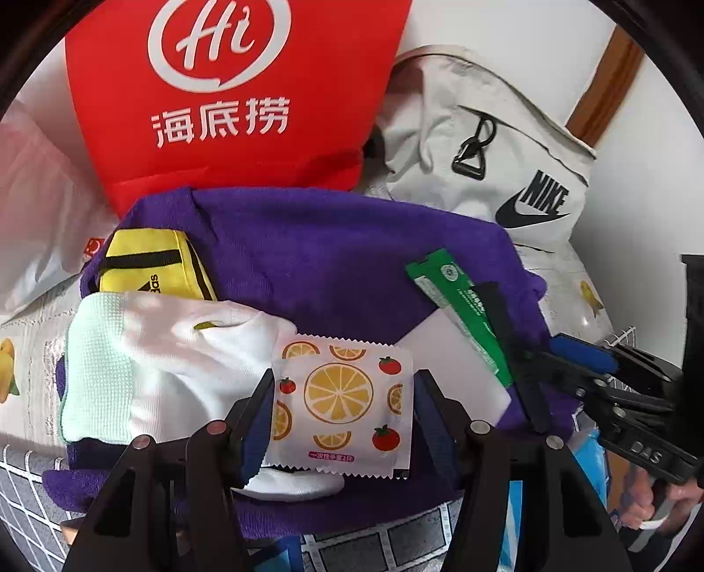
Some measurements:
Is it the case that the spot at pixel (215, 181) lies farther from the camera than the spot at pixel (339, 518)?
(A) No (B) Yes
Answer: B
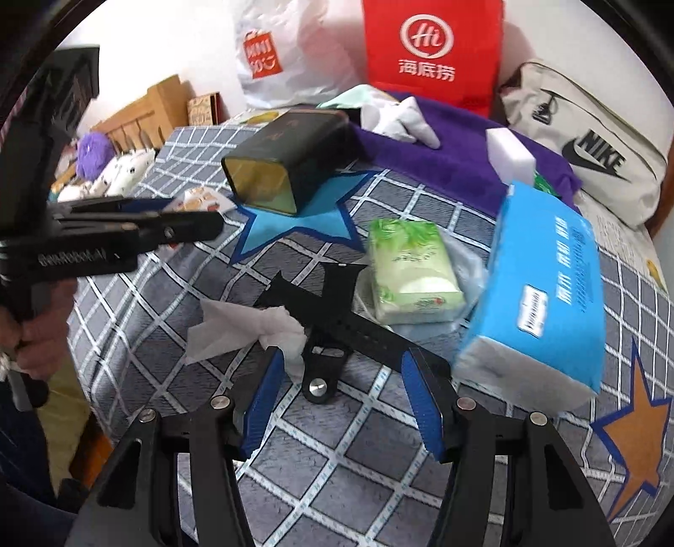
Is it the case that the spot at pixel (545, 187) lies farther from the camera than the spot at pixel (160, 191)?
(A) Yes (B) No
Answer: B
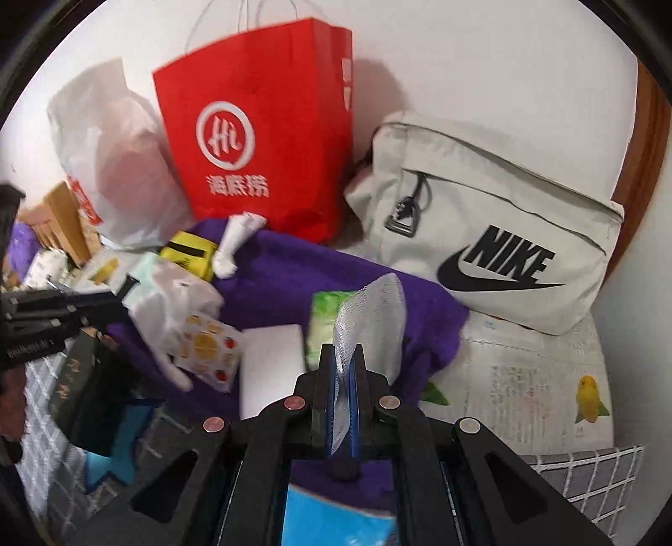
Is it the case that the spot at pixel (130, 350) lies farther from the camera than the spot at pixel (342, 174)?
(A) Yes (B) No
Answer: B
